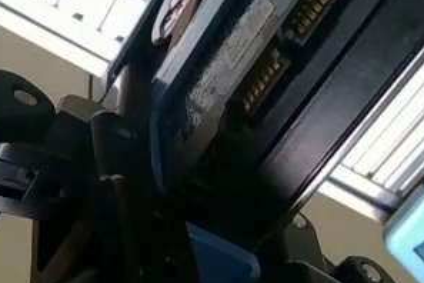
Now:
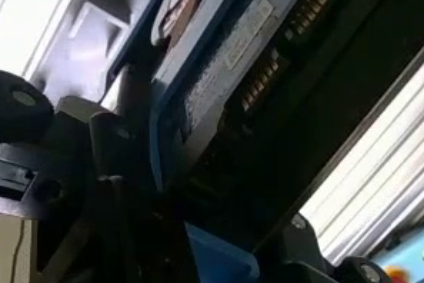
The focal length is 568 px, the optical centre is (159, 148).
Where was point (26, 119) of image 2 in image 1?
on the gripper
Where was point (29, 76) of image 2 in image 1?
out of view
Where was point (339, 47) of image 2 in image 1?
moved
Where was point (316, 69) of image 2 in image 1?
moved
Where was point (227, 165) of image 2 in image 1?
moved
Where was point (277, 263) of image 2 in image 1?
on the gripper
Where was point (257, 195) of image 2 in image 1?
moved
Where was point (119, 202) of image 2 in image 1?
on the gripper
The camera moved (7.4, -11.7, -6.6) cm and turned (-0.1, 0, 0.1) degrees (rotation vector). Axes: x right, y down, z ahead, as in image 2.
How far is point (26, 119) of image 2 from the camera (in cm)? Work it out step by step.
In image 1: it moves with the camera, so can't triangulate
Depth by eye ≈ 10.5 cm
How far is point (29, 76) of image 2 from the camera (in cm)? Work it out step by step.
In image 1: out of view, so can't triangulate
Depth by eye ≈ 49.3 cm
